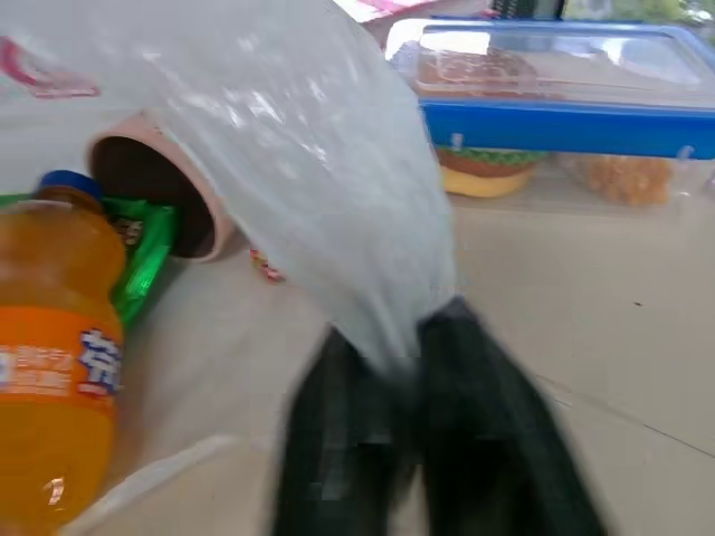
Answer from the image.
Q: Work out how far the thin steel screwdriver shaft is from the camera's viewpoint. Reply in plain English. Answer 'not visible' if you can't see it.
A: not visible
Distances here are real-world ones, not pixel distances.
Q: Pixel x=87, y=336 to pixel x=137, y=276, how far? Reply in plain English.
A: Taking depth into account, pixel x=87, y=336 and pixel x=137, y=276 are 0.057 m apart.
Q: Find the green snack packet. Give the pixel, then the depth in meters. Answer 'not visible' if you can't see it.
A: x=144, y=258, 0.214 m
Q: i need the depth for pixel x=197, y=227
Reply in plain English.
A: The camera's distance to pixel x=197, y=227 comes out to 0.237 m.
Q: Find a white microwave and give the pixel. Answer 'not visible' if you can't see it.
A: not visible
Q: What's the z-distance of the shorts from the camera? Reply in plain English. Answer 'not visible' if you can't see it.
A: not visible
